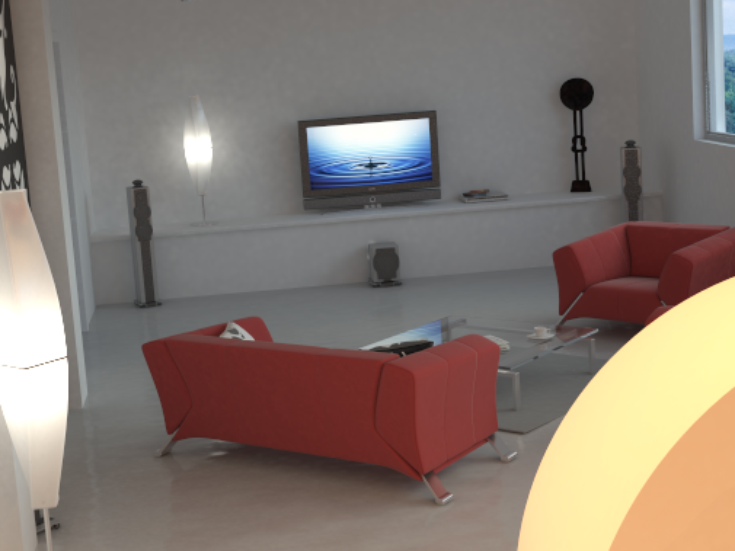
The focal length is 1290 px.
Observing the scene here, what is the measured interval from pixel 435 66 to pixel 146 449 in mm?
6369

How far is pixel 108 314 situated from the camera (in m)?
11.6

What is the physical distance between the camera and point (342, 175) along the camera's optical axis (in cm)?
1261

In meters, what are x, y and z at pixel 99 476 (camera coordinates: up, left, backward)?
(-1.12, 1.50, -7.16)

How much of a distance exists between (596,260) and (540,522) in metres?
7.08

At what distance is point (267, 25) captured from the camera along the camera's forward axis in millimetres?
12507

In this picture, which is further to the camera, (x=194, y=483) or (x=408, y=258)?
(x=408, y=258)

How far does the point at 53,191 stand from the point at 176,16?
4536 millimetres

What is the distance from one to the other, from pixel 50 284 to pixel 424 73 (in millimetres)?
7922

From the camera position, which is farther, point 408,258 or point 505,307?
point 408,258

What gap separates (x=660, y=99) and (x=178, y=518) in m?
7.63

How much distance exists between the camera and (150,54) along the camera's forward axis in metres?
12.4

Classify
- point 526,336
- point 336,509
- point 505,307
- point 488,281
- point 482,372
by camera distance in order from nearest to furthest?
point 336,509
point 482,372
point 526,336
point 505,307
point 488,281

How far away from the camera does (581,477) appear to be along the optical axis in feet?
8.88

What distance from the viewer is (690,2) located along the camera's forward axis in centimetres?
1147

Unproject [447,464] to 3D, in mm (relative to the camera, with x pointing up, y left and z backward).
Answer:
(-971, -408, -6699)

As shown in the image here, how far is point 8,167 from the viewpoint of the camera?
24.5 ft

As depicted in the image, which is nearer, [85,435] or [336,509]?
[336,509]

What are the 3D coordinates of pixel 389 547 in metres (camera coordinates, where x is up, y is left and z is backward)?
(-1.24, -0.10, -5.94)

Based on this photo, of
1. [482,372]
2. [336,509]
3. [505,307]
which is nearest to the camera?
[336,509]

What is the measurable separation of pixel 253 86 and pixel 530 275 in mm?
3245

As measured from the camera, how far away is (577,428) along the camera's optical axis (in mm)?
2845

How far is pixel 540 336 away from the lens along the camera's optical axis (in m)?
8.47
